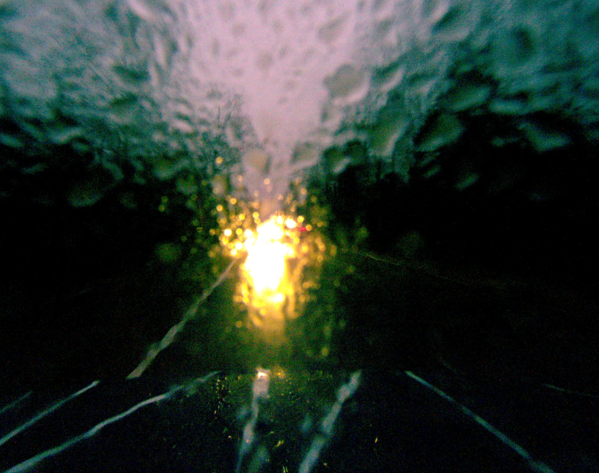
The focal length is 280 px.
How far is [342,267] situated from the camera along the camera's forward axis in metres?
11.4

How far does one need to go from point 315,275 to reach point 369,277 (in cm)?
167

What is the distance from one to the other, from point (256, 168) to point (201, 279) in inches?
1446

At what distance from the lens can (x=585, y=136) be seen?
12.8 metres

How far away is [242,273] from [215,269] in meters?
1.93

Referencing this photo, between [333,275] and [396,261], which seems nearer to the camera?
[333,275]

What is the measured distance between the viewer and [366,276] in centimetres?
961

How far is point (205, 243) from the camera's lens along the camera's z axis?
40561 mm

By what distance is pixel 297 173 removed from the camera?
54.8m

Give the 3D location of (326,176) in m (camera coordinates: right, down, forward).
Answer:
(6.65, -15.48, 73.54)

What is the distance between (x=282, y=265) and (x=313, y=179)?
205 feet

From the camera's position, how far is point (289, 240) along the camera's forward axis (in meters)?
29.7

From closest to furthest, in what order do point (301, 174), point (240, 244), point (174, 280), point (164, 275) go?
point (174, 280), point (164, 275), point (240, 244), point (301, 174)

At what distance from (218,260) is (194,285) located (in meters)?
6.44

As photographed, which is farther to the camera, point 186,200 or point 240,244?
point 186,200

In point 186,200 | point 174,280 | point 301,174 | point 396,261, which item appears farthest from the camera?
point 301,174

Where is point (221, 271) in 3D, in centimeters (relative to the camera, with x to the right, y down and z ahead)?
(-308, 139, 1077)

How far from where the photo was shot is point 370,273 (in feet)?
32.2

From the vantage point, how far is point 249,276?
31.0ft

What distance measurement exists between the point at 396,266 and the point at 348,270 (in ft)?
7.98

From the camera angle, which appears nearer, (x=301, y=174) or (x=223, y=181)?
(x=223, y=181)

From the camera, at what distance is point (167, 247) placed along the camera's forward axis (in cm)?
2190

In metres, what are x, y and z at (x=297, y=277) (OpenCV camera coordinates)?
(-0.08, 1.33, 9.19)
